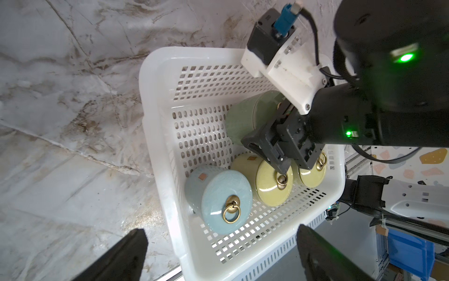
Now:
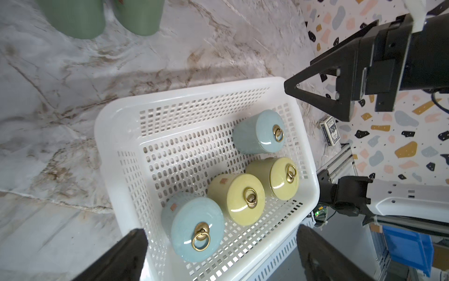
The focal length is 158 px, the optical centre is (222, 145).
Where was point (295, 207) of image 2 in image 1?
[318, 196]
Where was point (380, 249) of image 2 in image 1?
[381, 251]
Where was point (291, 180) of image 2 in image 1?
[320, 168]
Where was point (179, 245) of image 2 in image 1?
[208, 215]
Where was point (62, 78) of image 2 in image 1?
[95, 23]
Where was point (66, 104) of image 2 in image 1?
[99, 53]
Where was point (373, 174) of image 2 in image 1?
[390, 177]
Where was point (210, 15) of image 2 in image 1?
out of view
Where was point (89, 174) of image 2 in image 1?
[117, 132]
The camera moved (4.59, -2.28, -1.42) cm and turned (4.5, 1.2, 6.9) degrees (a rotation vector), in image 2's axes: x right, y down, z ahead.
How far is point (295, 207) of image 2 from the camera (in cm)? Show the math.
Match in image 1: (318, 196)
Lens distortion: small, but non-square pixels can throw off triangulation
Estimated depth ≈ 32.8 cm
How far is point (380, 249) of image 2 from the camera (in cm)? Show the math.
Match in image 1: (381, 251)
Lens distortion: small, but non-square pixels can throw off triangulation
Estimated depth ≈ 70.8 cm
